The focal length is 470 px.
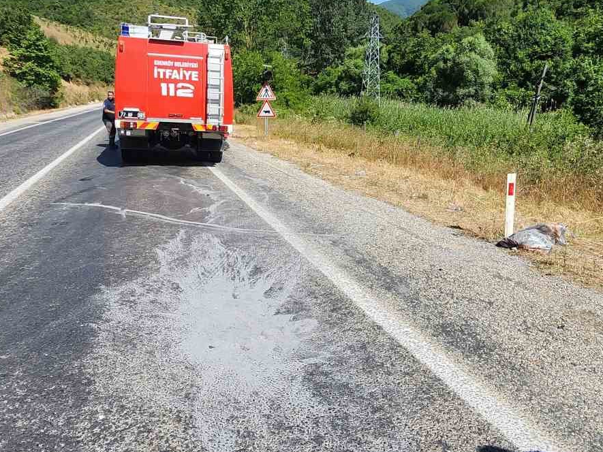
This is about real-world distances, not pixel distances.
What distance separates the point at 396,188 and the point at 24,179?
6.49 meters

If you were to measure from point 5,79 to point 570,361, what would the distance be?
1743 inches

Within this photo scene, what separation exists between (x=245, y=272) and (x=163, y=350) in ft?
4.76

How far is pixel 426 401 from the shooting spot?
229 cm

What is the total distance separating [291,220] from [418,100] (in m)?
55.8

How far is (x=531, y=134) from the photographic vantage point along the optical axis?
16.1 meters

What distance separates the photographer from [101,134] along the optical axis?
57.7 feet

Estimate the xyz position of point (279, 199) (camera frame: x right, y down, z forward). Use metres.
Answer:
(-0.34, -0.41, 7.24)

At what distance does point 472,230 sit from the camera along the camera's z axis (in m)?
6.00

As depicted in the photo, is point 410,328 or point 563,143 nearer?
point 410,328

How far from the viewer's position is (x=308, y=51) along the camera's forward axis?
77.4 metres

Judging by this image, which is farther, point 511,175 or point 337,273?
point 511,175

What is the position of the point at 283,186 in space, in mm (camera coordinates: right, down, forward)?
(-327, -710, 8440)

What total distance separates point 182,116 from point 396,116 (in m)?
14.3

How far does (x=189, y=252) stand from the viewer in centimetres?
450

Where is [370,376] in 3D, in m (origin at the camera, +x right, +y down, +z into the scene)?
(0.36, 0.79, 2.49)

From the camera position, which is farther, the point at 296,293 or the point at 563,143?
the point at 563,143

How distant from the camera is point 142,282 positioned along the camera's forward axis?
369 cm

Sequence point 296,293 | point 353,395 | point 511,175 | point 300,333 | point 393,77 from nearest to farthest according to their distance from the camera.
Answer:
point 353,395 < point 300,333 < point 296,293 < point 511,175 < point 393,77

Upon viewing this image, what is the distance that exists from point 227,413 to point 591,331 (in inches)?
96.6

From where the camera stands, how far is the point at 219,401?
7.34 feet

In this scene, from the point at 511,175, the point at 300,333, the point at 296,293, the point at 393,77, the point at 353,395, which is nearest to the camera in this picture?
the point at 353,395

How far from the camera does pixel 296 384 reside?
2398 millimetres
